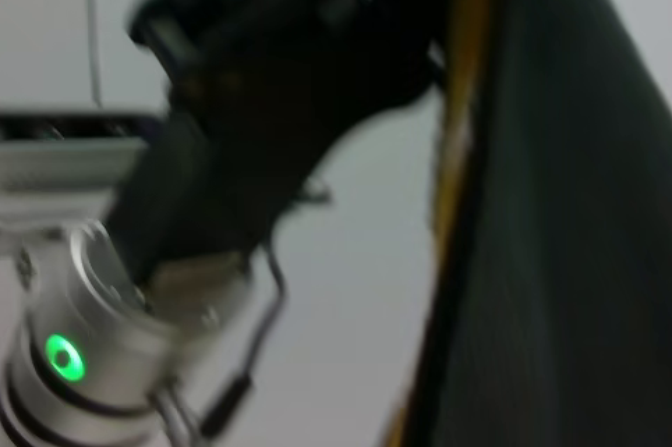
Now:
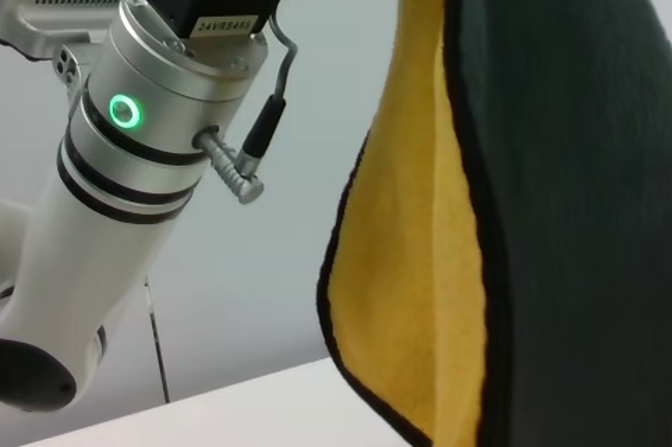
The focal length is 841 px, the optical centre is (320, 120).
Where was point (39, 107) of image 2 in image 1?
hidden
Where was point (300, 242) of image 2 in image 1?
[296, 416]
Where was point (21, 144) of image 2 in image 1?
[5, 289]
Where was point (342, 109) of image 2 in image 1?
[353, 269]
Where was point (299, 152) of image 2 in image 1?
[303, 314]
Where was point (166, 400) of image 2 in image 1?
out of view
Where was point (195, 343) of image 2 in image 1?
out of view
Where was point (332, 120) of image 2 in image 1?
[342, 280]
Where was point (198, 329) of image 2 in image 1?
out of view
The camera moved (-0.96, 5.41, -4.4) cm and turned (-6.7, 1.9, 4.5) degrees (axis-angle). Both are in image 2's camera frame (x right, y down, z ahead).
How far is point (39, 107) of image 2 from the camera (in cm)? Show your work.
In image 1: hidden, so can't triangulate
Depth by eye: about 72.3 cm
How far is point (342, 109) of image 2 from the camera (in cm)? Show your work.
In image 1: (353, 269)
Lens distortion: small
With the camera's turn undone = (353, 269) rotated by (6.7, -1.9, -4.5) degrees = (332, 167)
Disparity in y = 167 - 109 = 58 px
Pixels from centre = 167 - 120 = 47 px
Depth = (focal length * move down - pixels from centre * move ahead) / disparity = (841 * 5.41 - 47 * (-4.4)) / 58 = (4549.81 - (-206.8)) / 58 = 4756.61 / 58 = 82.0 cm
